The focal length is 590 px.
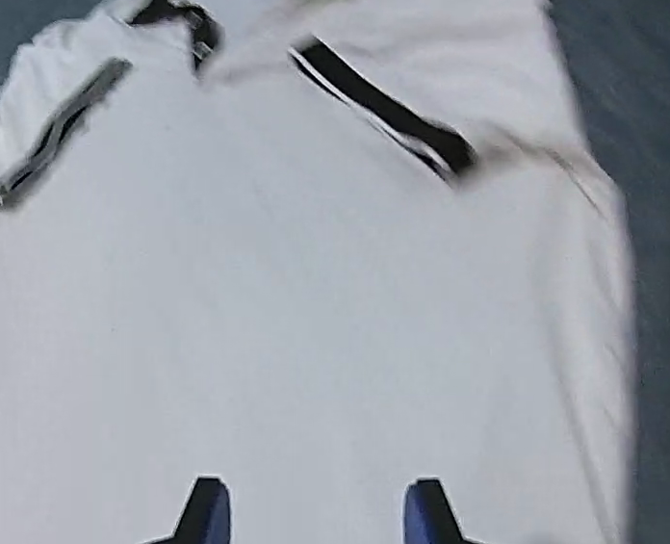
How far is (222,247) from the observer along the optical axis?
30.9cm

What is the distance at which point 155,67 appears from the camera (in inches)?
16.73

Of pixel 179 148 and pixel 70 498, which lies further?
pixel 179 148

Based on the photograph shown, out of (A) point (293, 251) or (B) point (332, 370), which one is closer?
(B) point (332, 370)

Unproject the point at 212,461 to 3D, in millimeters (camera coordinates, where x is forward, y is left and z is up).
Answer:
(244, 53, -82)

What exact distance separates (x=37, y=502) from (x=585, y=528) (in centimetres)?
25.2

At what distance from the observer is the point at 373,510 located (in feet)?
0.697

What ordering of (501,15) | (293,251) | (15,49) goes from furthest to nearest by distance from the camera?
(15,49) > (501,15) > (293,251)

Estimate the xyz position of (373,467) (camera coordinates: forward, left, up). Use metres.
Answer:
(0.224, -0.015, -0.076)

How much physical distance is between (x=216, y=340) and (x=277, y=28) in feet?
0.787

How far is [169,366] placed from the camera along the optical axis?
0.278 meters

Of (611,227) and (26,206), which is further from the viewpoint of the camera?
(26,206)

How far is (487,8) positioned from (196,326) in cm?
27.0

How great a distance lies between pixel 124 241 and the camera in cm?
33.3

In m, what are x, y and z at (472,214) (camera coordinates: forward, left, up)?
(0.281, -0.066, 0.029)

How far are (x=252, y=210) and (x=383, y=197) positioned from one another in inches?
2.81

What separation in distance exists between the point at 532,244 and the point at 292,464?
0.146 meters

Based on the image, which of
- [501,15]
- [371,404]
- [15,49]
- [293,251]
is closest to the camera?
[371,404]

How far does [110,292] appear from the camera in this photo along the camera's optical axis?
314mm

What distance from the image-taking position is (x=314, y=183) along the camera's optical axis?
0.317m

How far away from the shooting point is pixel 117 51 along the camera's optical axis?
0.456 metres

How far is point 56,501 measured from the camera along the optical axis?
251 mm

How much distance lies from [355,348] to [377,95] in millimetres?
161
